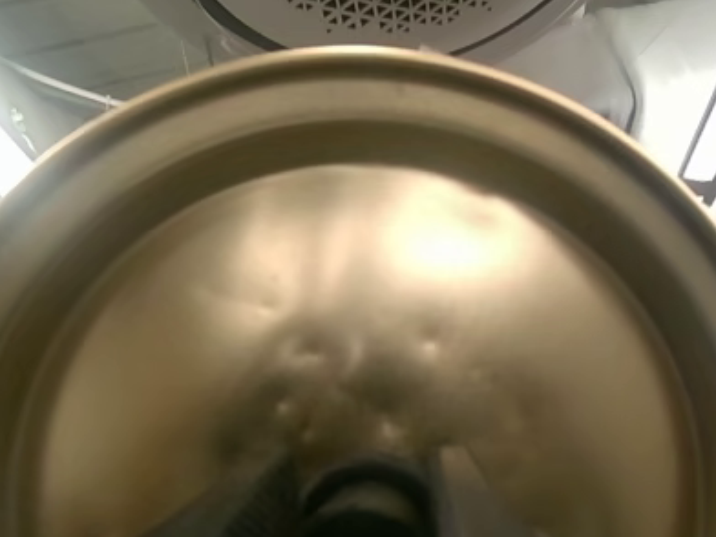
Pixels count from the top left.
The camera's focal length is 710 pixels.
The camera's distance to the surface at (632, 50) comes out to 2.15 m.
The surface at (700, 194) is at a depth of 2.29 m.
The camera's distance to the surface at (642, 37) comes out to 2.17 m.
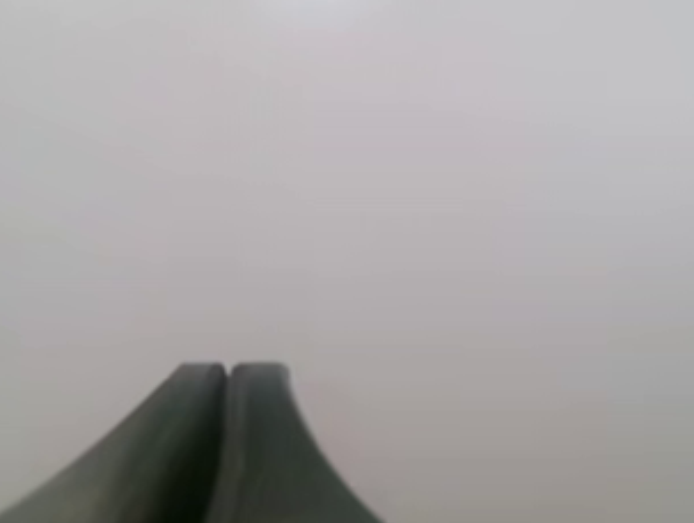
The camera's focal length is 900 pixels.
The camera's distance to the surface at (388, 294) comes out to 0.60 m.
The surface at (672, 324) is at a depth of 0.61 m.
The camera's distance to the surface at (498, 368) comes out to 0.60 m.
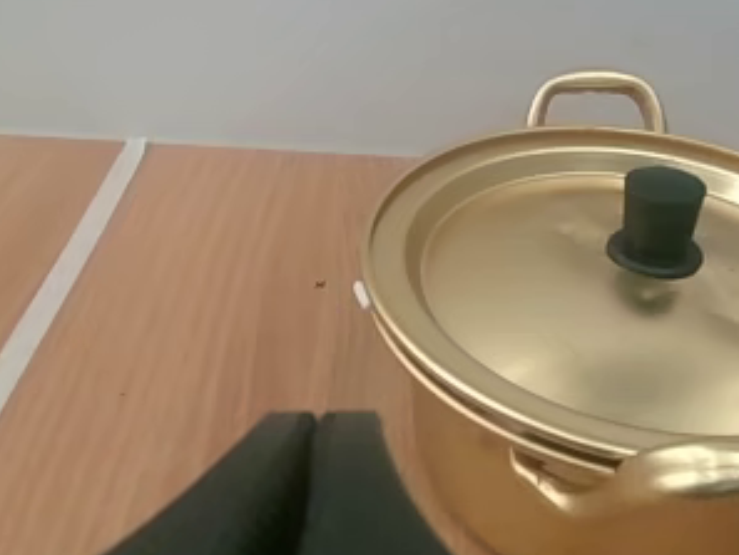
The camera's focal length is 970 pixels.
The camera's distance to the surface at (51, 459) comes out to 0.32 m.
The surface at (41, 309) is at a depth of 0.38 m.
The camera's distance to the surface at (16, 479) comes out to 0.31 m.
